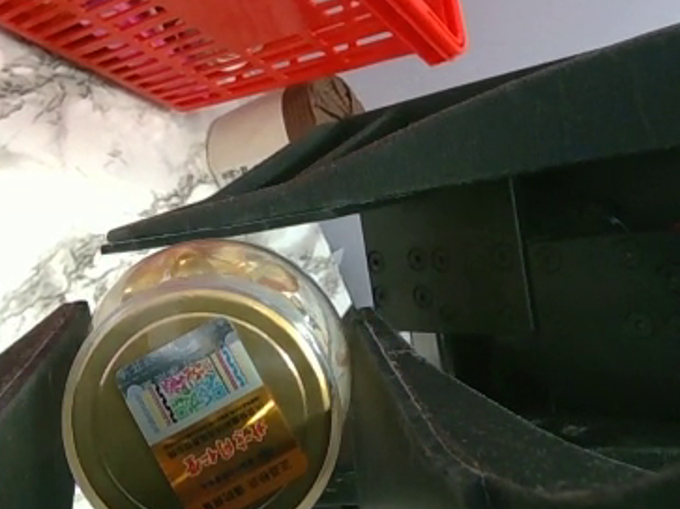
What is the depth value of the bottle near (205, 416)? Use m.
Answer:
0.106
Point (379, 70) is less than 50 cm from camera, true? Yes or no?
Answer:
No
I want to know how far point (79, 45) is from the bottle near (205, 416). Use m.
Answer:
0.437
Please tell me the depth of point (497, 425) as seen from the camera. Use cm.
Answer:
8.8
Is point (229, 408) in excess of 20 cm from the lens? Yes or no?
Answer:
No
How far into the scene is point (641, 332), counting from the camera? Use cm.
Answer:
16.2
